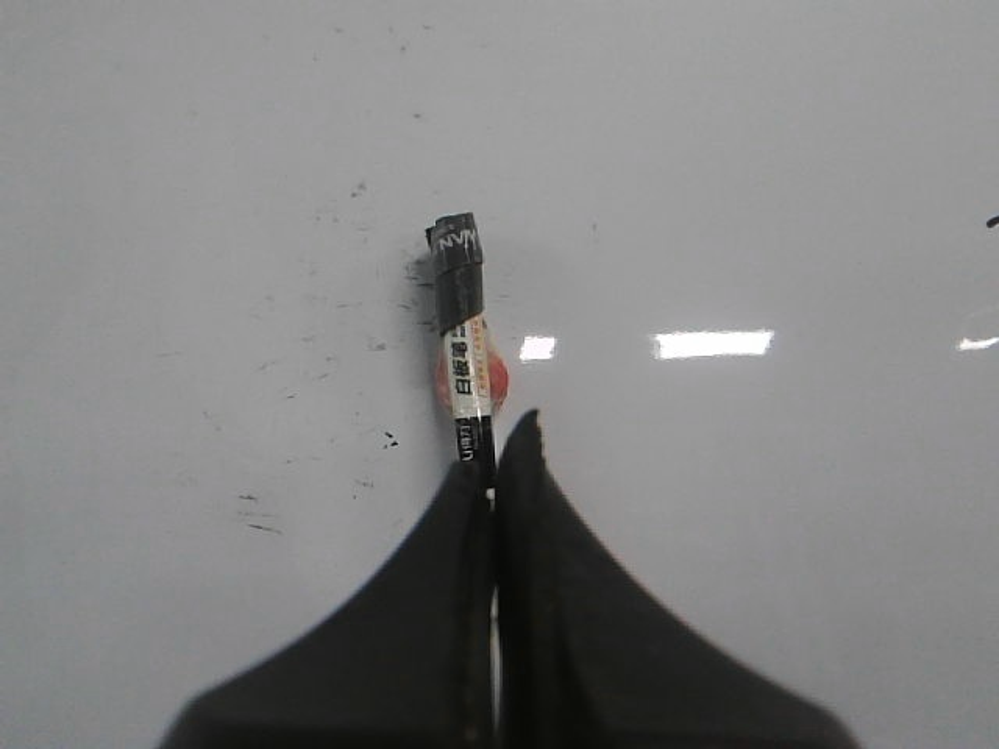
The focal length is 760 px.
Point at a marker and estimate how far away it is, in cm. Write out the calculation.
Location: (453, 237)
Edges: (441, 354), (488, 349)
Span in the image = sqrt((488 - 441)^2 + (354 - 349)^2) = 47 px
Physical span: about 1.8 cm
Depth = focal length * physical span / span in the image = 760 * 1.8 / 47 = 29.1 cm
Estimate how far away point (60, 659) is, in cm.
31.1
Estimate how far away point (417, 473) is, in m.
0.321
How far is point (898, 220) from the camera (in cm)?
33.7
